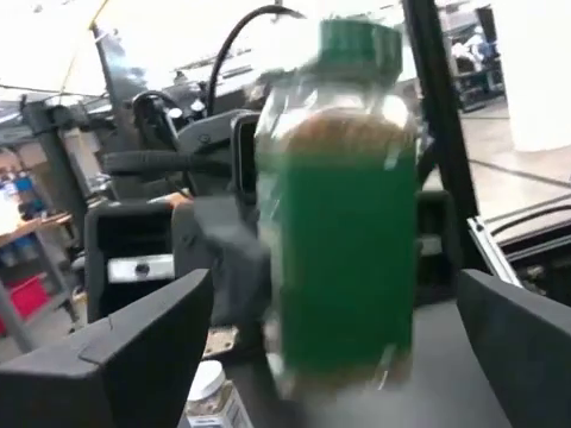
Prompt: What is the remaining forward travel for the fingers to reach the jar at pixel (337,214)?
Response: 7 mm.

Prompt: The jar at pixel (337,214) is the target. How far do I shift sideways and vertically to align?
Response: Left 0 mm / up 19 mm.

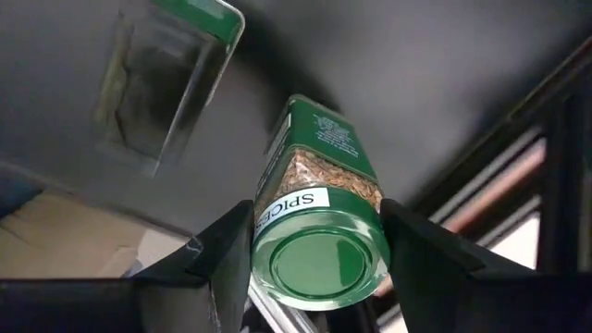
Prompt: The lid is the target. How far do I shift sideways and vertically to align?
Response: Left 3 mm / down 5 mm.

